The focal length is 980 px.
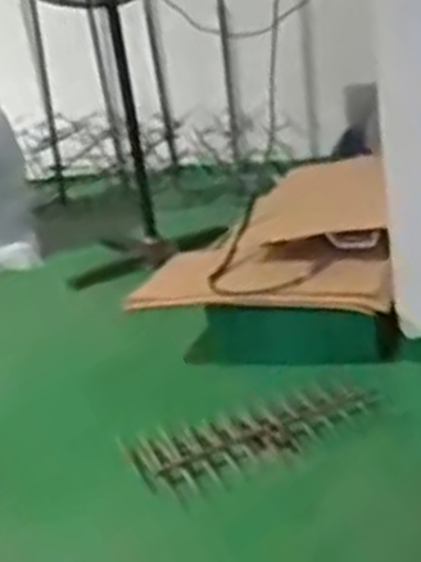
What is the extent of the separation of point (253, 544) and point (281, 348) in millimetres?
448

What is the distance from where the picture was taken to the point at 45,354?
2085mm

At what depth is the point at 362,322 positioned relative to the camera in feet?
6.471

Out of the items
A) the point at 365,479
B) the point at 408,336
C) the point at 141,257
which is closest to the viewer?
the point at 365,479

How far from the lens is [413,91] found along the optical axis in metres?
1.863

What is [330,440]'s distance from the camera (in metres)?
1.798

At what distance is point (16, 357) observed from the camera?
207.8 cm

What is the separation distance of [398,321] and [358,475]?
0.341 m

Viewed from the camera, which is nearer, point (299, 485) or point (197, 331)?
point (299, 485)

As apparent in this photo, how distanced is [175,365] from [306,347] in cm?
27.7

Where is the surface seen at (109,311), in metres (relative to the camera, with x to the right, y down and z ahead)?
(-0.222, 0.067, 2.179)

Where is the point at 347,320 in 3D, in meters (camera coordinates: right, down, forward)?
(0.276, 0.079, 1.986)

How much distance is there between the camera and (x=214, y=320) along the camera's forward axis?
2.079 meters

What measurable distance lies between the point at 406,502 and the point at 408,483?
0.110ft

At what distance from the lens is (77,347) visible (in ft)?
6.872

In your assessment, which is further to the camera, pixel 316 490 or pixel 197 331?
pixel 197 331

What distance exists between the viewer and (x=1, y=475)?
197.5cm

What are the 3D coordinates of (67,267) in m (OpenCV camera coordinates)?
(-0.395, -0.037, 2.729)

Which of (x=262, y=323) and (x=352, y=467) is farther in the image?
(x=262, y=323)

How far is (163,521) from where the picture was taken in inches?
69.13

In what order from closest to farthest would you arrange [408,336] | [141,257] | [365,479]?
1. [365,479]
2. [408,336]
3. [141,257]

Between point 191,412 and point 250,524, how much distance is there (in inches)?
13.18

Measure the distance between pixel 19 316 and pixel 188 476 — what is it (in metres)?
0.623
